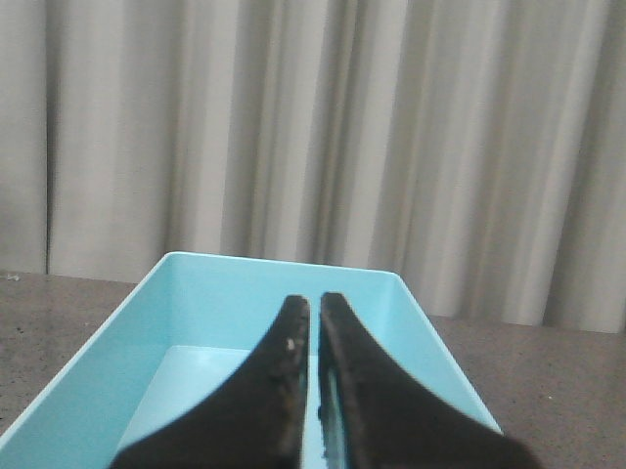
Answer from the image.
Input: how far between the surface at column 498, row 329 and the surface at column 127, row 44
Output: Approximately 62.0 cm.
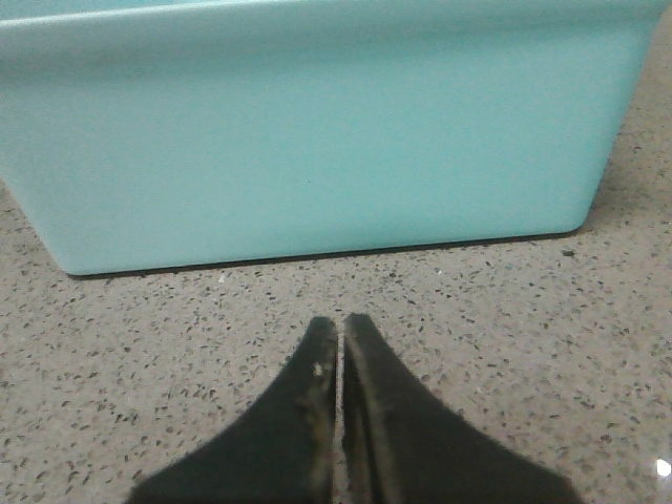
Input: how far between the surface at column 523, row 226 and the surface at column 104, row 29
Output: Approximately 16.4 cm.
